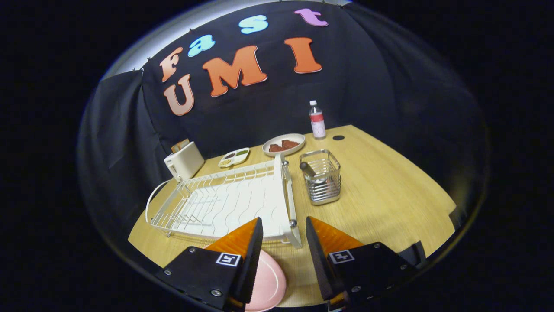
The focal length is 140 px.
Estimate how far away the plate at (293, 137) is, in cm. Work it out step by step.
Actual span: about 19.1 cm
Opposite edges: (263, 150), (304, 140)
Apparent span = sqrt((304 - 263)^2 + (150 - 140)^2) = 42 px
Distance from the camera = focal length * actual span / apparent span = 140 * 19.1 / 42 = 63.7 cm
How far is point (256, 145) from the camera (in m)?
0.822
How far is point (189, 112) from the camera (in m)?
0.710
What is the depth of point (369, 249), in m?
0.060
